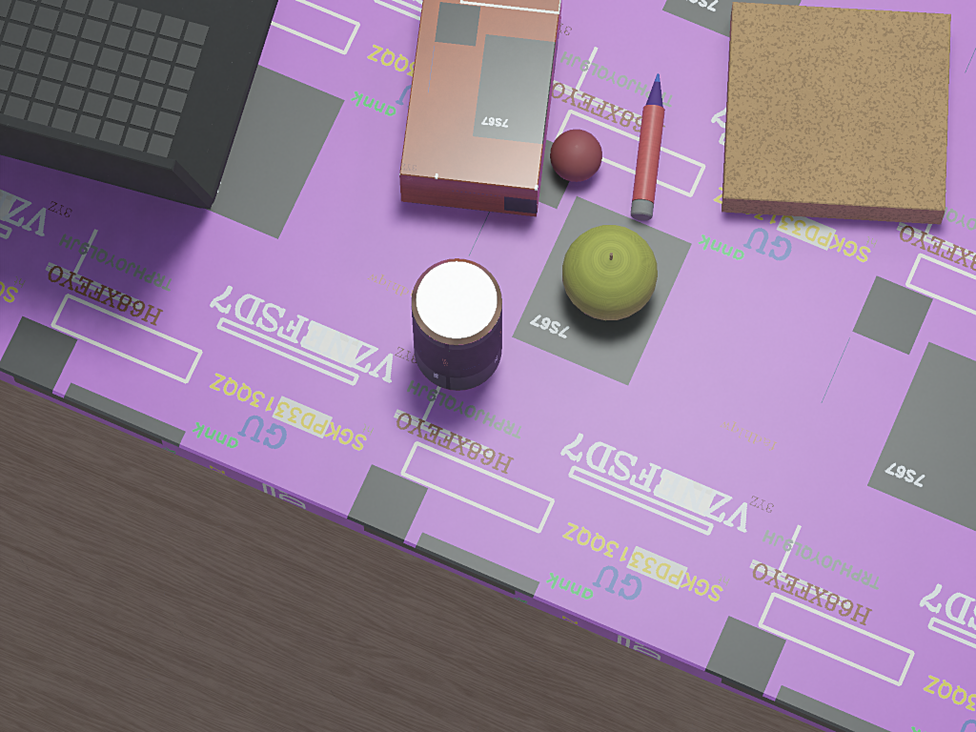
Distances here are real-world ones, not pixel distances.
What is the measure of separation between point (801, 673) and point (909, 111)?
17.24 inches

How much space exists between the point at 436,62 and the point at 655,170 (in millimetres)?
186

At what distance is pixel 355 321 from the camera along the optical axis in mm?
3217

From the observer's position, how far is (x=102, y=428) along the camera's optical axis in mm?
4179

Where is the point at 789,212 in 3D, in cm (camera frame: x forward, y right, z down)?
(323.2, 22.8, -11.6)

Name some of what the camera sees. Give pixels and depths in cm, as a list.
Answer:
- marker (648,154): 323.8 cm
- ball (576,155): 321.5 cm

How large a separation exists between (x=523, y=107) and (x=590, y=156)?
0.064 m

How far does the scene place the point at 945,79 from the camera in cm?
323.9

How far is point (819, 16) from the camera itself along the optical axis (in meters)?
3.254

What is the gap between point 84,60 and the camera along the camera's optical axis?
3.266 meters

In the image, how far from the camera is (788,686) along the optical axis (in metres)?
3.134

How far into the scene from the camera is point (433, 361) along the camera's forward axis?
3144 mm

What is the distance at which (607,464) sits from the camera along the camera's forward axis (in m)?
3.184

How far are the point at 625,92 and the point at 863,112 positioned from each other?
0.183 meters

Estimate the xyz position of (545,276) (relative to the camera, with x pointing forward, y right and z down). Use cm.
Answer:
(322.8, 4.4, -6.7)
